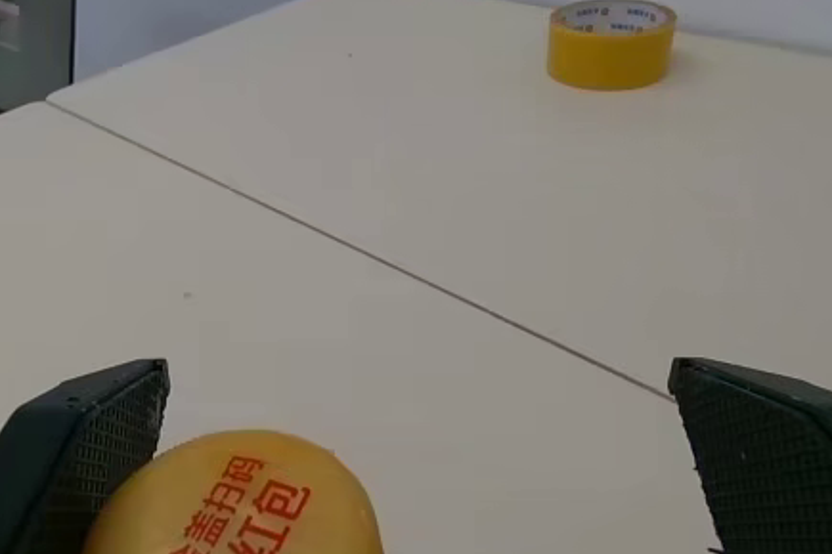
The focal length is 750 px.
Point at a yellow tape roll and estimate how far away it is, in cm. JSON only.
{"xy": [609, 44], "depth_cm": 47.7}
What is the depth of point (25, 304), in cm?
36.8
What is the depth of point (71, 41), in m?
0.750
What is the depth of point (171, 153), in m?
0.486
